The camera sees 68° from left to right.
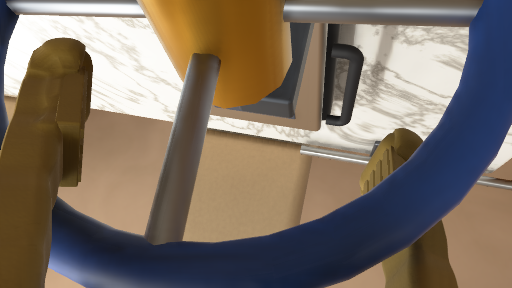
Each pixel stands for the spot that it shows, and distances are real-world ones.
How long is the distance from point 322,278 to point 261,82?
76mm

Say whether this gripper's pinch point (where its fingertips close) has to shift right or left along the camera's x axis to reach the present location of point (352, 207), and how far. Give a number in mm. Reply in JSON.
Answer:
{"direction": "right", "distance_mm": 28}

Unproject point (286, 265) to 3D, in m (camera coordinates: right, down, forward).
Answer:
(0.007, 0.028, 0.086)

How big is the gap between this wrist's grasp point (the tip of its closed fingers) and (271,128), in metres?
0.592

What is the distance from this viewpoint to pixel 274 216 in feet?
4.013

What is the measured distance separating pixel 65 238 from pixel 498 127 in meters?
0.111

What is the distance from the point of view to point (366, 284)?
1697mm

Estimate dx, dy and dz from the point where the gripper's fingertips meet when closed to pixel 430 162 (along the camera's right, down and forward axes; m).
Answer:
(0.047, 0.013, -0.044)

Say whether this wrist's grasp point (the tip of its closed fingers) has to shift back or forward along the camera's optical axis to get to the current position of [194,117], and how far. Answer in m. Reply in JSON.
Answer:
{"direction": "back", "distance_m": 0.027}

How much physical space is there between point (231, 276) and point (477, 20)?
3.92 inches

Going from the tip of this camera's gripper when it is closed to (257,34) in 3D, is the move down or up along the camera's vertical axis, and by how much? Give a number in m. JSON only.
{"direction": "up", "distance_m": 0.025}

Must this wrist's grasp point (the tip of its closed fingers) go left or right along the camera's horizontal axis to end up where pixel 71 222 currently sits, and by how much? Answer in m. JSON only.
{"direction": "left", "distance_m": 0.043}

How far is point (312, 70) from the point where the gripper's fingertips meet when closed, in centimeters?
29.5

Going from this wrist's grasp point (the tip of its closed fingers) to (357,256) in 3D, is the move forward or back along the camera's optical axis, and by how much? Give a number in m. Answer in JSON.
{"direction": "back", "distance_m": 0.050}

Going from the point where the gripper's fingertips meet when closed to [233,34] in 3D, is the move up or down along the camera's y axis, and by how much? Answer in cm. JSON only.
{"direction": "up", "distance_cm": 2.3}

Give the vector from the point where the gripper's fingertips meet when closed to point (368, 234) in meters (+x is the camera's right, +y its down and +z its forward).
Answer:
(0.031, 0.029, -0.049)

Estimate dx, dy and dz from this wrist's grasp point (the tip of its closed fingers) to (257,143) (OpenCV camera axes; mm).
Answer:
(11, 7, 1201)

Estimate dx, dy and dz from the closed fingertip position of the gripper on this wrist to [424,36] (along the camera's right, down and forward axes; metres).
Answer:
(0.189, -0.109, 0.275)

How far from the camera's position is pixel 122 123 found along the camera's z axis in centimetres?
220.8

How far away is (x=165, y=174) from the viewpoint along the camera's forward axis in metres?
0.102
